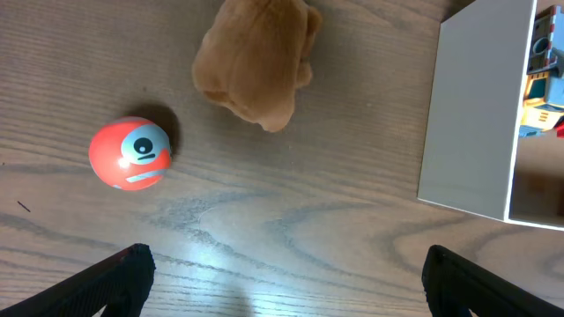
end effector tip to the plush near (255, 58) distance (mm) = 148
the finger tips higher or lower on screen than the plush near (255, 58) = lower
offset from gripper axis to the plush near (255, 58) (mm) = left by 21 / up by 47
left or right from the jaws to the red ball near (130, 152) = left
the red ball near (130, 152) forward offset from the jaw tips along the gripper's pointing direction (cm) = 11.7
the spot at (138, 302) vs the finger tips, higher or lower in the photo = lower
